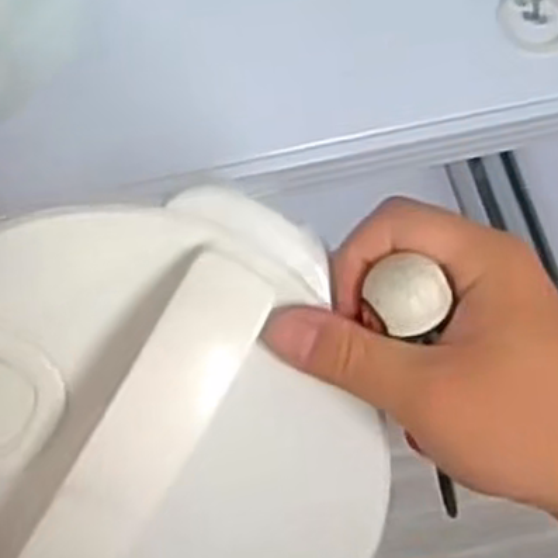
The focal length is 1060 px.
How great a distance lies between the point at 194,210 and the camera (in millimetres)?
381

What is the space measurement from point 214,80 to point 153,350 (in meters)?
0.488

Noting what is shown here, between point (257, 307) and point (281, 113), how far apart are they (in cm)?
48.3

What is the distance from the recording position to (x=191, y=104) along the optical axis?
812 millimetres

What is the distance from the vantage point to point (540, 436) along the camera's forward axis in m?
0.368

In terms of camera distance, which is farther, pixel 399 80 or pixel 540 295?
pixel 399 80

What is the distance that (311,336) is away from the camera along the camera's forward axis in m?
0.372

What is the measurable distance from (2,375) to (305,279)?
4.60 inches

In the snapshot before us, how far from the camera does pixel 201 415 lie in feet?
1.205

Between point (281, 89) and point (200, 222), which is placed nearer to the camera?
point (200, 222)

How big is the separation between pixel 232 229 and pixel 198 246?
0.54 inches

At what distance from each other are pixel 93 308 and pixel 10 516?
8.8 cm

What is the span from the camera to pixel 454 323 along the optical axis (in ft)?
1.217

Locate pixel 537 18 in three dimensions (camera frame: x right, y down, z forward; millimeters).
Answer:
(184, -185, 750)

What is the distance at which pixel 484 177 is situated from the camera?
1.587m

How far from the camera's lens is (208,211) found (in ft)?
1.252

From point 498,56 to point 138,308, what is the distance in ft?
1.765

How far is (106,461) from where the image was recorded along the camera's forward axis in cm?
36.3

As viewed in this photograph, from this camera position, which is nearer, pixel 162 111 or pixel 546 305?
pixel 546 305

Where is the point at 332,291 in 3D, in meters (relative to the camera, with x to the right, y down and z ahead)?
(0.019, 0.004, 0.388)

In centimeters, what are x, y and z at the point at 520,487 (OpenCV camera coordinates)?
(8.3, 7.1, 37.1)
